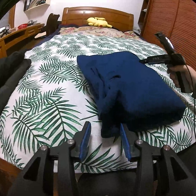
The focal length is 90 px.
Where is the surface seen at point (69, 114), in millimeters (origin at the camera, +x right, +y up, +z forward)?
(-51, -28, 158)

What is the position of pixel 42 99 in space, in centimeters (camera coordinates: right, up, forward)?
(-13.3, -0.1, 19.2)

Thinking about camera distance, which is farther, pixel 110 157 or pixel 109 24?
pixel 109 24

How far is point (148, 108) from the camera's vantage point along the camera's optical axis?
12.5 centimetres

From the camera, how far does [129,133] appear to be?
89 mm

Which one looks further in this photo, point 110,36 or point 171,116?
point 110,36

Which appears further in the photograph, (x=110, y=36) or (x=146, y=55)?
(x=110, y=36)

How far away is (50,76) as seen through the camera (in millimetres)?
275

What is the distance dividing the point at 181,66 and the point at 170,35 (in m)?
1.148

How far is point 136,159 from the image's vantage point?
0.194ft

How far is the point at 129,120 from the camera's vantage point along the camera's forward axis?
0.125 meters

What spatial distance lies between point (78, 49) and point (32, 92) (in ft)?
1.194

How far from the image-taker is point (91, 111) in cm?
17.3

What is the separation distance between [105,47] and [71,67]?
1.143ft

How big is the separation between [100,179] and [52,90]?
0.222 m

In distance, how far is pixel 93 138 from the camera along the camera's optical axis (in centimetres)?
13.6

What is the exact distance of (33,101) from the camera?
18.3 cm
